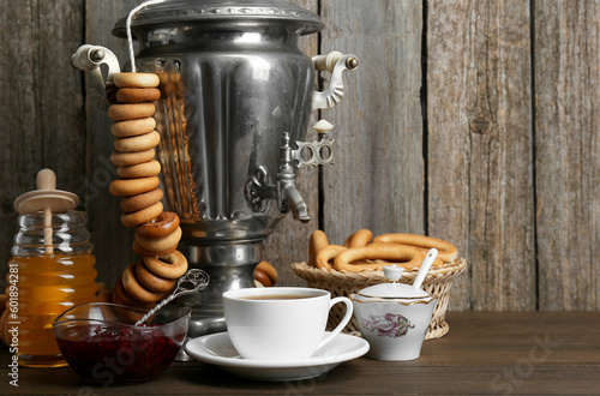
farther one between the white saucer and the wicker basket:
wicker basket
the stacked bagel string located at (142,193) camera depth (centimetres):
99.6
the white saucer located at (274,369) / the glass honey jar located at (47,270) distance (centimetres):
25.3
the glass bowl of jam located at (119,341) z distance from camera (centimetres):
89.9
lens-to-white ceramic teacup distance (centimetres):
90.8
